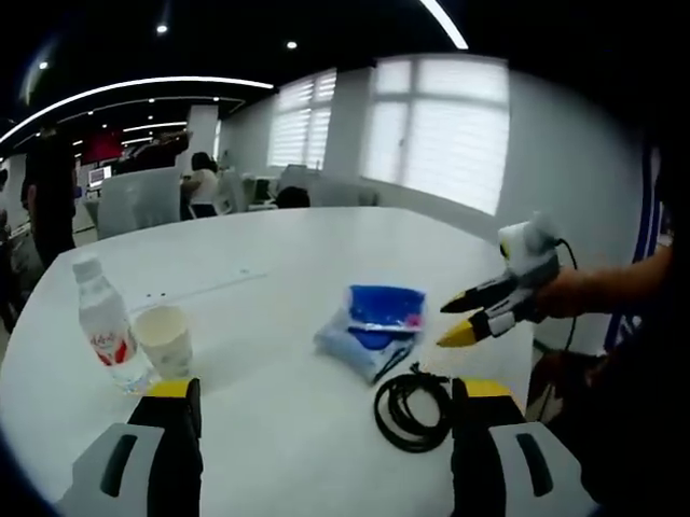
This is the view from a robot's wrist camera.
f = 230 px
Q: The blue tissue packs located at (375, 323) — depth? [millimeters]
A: 354 mm.
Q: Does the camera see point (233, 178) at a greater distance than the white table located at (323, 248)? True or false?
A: True.
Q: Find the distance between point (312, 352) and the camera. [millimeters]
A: 300 mm.
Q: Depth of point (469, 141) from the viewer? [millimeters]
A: 1560 mm.
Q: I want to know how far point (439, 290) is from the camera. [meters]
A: 0.473 m.
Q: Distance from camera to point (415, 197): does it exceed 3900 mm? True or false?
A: False.
